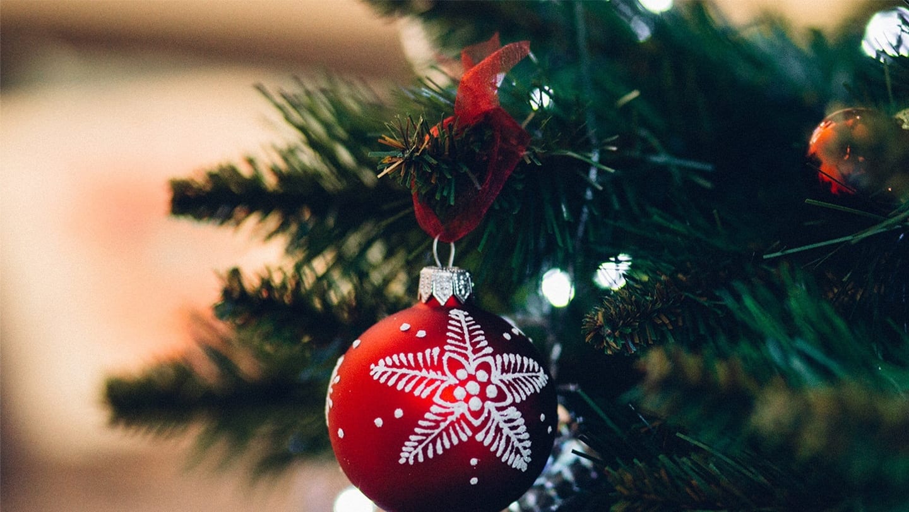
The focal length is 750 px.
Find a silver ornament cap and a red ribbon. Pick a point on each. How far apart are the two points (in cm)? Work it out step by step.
Silver ornament cap: at (444, 284), depth ≈ 22.8 cm
Red ribbon: at (498, 125), depth ≈ 21.8 cm
Difference across the image ≈ 4.9 cm
Depth difference = 22.8 - 21.8 = 1.0 cm
Total distance = √(difference across the image² + depth difference²) = √(4.9² + 1.0²) = 5.0 cm
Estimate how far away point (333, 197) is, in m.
0.269
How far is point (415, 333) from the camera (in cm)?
21.3
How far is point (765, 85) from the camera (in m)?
0.285
